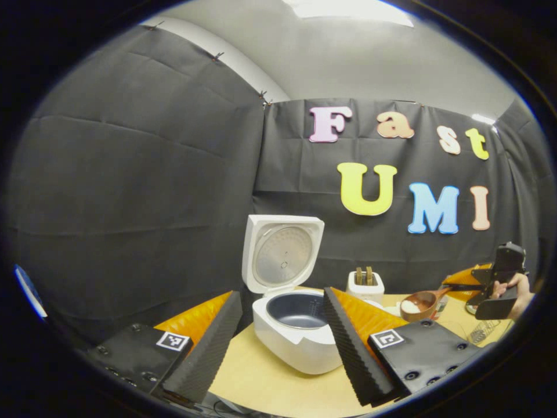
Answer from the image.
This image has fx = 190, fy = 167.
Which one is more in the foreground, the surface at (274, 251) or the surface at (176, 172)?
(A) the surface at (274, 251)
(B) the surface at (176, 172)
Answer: A
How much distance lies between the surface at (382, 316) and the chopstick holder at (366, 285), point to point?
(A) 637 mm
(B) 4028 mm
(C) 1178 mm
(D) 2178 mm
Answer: A
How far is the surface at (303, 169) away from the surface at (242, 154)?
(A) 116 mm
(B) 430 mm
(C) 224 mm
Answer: B
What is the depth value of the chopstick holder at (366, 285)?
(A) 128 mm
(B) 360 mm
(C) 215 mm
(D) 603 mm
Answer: D
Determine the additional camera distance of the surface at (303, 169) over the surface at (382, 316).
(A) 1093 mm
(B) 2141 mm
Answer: A
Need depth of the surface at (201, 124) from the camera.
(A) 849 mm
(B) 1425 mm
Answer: A
